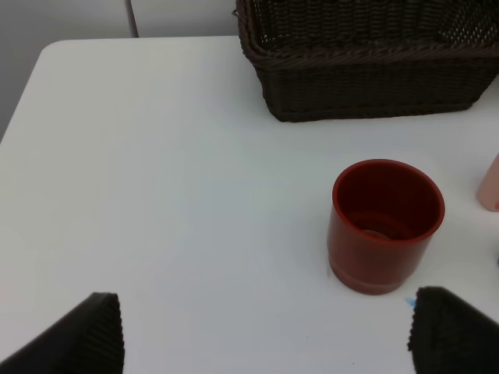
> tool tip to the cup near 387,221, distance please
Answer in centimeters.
Around 33.8 centimetres to the cup near 387,221.
